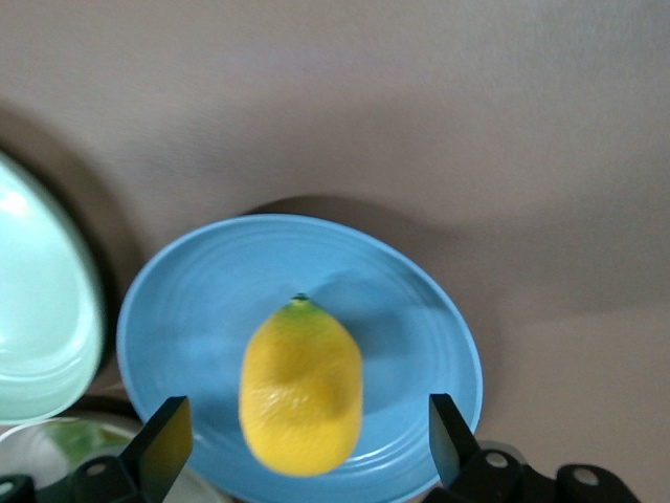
<question>Give me the position of the lemon, taking the gripper's closed fingertip point as the reference, in centimetres along the camera axes (x forward, y left, z up).</question>
<answer>1.1, 0.5, 0.2</answer>
